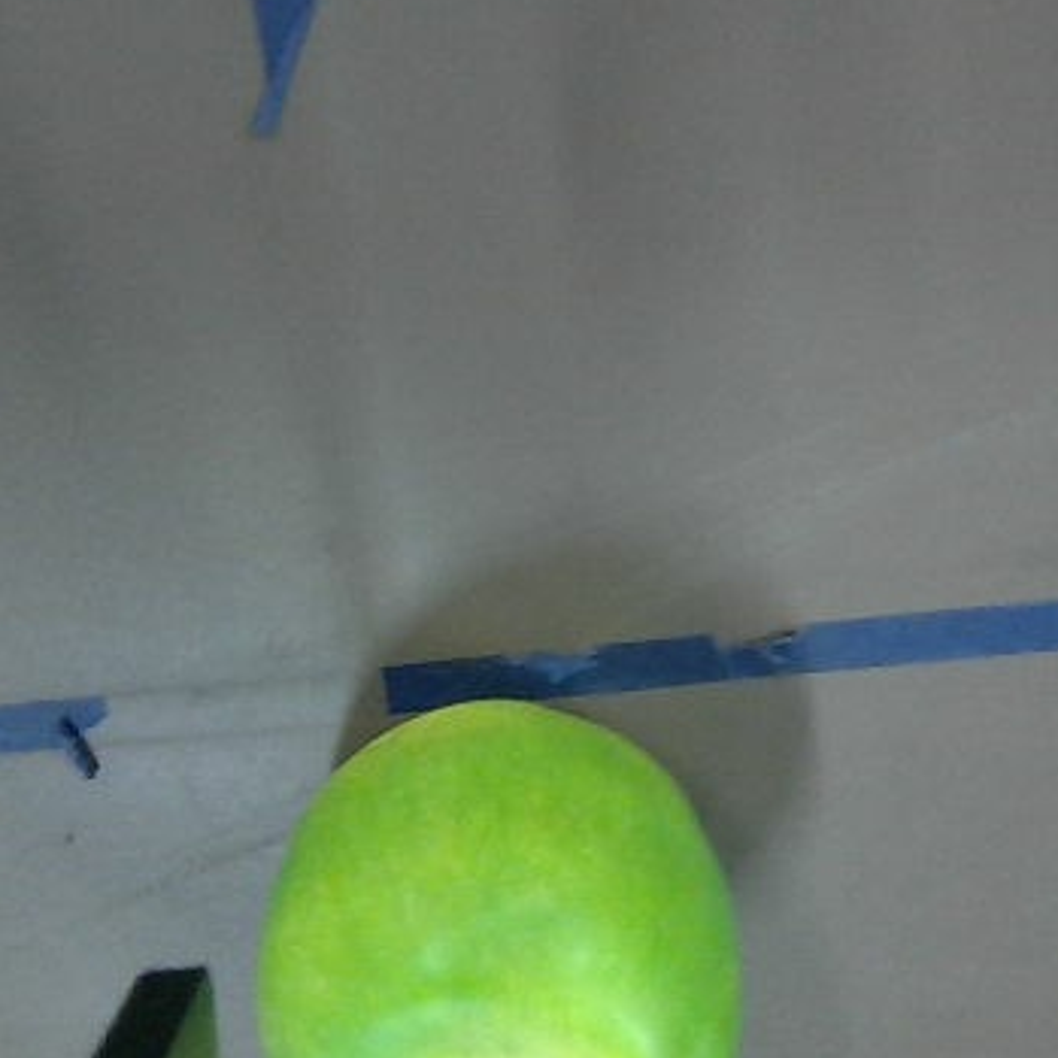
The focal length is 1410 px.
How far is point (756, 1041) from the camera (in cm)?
27.7
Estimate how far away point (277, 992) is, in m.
0.212
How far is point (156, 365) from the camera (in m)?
0.231
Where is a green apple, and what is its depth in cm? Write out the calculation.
Pixel: (501, 947)
Endpoints: (262, 956), (738, 956)
Span in the image = 738 - 262 = 476 px
True span ≈ 7.3 cm
Distance from the camera = focal length · true span / span in the image = 1410 · 7.3 / 476 = 21.6 cm
